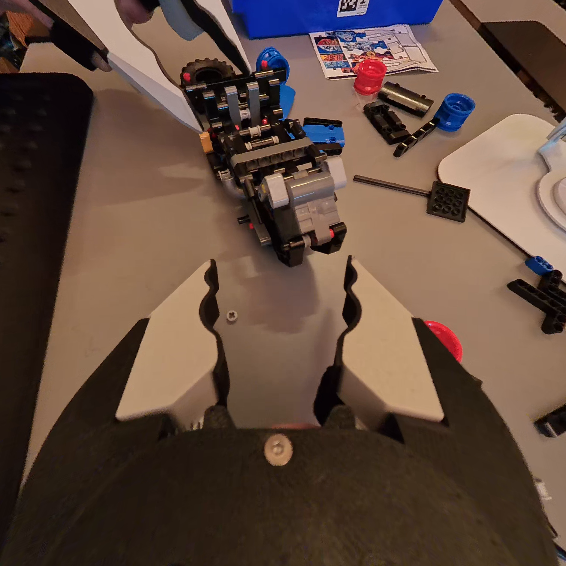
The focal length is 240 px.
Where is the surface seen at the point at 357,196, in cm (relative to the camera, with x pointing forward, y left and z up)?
(21.9, -6.8, 7.9)

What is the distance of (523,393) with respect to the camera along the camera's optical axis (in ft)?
0.527

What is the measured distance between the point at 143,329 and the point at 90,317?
12.0 centimetres

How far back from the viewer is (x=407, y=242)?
20.3cm

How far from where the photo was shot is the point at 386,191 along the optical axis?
223 millimetres

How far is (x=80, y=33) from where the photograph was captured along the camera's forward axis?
0.138m

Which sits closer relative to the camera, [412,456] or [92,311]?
[412,456]

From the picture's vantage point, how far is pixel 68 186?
0.199m

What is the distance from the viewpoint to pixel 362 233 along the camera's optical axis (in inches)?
8.05

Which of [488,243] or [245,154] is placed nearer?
[245,154]

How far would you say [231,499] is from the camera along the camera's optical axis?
0.141 ft

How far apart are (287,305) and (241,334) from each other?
3.9 centimetres

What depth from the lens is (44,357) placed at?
0.154 m

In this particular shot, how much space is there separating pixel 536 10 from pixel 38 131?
694 mm

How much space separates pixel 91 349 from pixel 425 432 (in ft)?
0.620

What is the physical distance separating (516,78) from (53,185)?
518 millimetres

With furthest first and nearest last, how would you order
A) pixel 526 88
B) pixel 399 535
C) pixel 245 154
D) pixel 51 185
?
pixel 526 88
pixel 51 185
pixel 245 154
pixel 399 535

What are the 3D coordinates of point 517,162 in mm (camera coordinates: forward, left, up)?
(240, -232, 119)

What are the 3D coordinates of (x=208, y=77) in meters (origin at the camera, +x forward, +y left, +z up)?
(0.247, 0.077, 0.212)

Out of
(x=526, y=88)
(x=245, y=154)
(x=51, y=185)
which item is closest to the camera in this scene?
(x=245, y=154)

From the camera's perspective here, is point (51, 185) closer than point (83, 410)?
No

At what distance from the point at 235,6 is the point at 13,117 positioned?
25.9cm

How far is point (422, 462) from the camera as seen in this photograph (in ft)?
0.158
